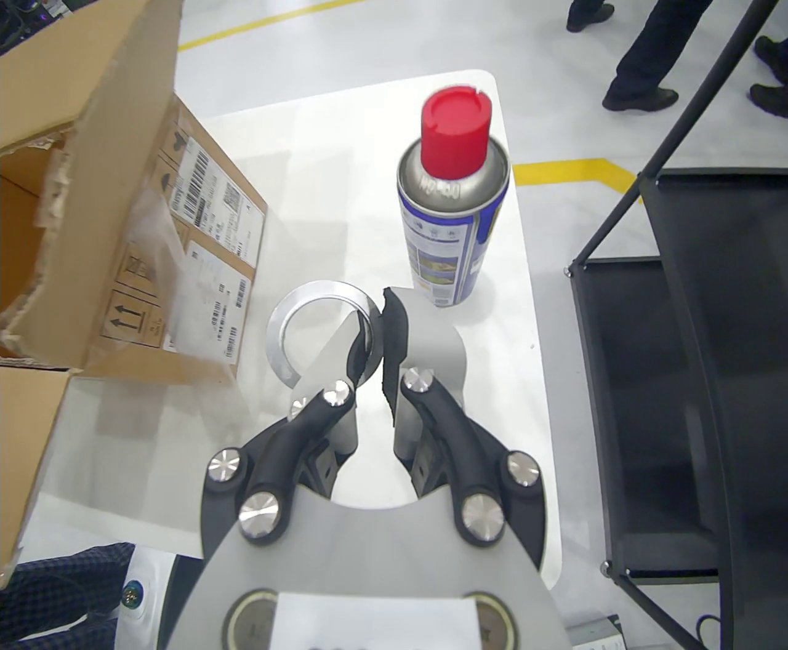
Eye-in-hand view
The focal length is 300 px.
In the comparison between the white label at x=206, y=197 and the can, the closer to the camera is the can.
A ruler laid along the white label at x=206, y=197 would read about 5 inches.
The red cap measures 1 inch across.
